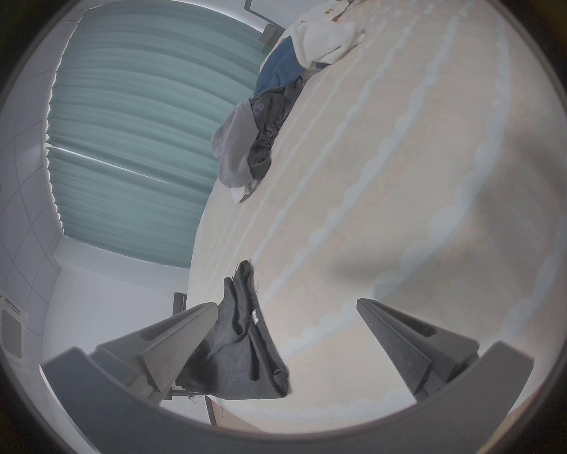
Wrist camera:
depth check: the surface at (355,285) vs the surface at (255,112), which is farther The surface at (255,112), by depth.
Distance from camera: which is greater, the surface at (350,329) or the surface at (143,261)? The farther one is the surface at (143,261).
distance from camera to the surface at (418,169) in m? It's 0.087 m away.
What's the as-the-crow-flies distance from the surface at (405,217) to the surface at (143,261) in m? Roughly 3.180 m.
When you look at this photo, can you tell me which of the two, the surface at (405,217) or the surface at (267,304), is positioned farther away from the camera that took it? My answer is the surface at (267,304).
